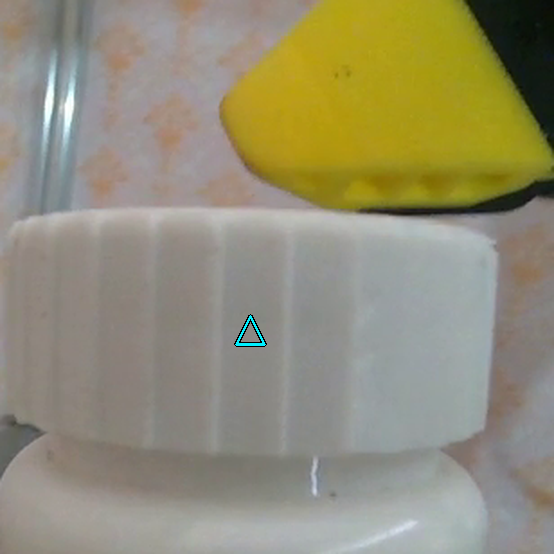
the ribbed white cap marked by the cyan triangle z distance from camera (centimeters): 4.5
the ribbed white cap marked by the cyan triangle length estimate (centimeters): 3.9
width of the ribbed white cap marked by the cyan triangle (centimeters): 1.6
